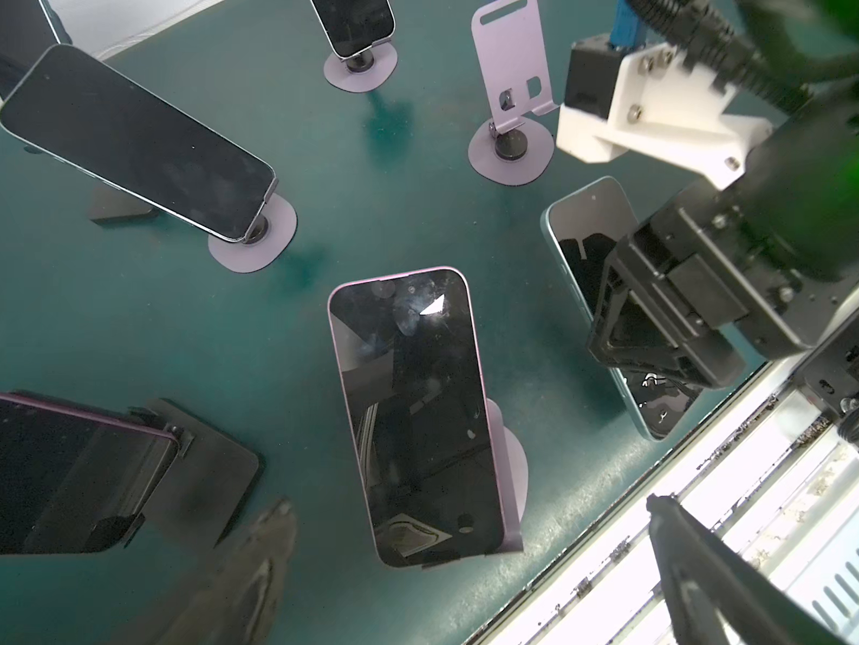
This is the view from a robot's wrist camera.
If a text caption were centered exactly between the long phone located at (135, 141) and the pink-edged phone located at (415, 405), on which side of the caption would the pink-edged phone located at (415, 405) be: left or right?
right
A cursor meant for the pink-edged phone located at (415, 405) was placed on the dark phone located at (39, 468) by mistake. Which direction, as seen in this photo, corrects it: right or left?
right
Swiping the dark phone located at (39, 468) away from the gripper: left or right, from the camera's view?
left
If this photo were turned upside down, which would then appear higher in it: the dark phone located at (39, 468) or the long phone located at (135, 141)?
the dark phone
